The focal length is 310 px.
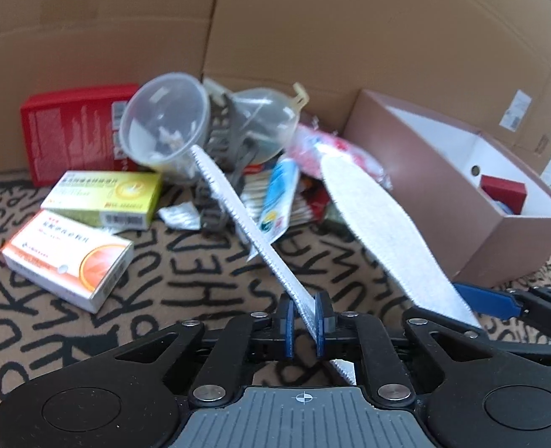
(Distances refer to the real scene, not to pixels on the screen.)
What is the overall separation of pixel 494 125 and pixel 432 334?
607mm

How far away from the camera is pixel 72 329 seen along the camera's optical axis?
18.7cm

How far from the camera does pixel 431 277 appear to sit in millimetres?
193

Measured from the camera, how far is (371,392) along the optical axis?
0.059 metres

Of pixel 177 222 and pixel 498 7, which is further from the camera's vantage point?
pixel 498 7

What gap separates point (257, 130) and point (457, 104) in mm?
359

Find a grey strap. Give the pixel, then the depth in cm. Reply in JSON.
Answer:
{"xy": [226, 125], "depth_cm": 26.4}

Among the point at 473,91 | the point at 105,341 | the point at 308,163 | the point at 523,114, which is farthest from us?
the point at 523,114

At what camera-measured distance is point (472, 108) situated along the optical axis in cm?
45.2

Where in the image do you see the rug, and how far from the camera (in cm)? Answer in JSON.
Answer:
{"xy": [188, 273], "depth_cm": 24.9}

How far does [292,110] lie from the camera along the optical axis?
319mm

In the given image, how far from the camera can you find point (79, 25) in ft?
0.756

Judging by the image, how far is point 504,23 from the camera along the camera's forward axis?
33.4 centimetres

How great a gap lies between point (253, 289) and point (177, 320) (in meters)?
0.068

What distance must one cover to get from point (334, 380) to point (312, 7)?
368 millimetres

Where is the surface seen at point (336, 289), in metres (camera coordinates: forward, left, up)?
(0.270, -0.053, -0.058)

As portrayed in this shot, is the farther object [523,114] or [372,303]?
[523,114]

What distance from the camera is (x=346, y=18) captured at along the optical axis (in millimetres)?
309

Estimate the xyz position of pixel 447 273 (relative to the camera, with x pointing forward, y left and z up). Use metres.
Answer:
(0.256, -0.158, -0.046)
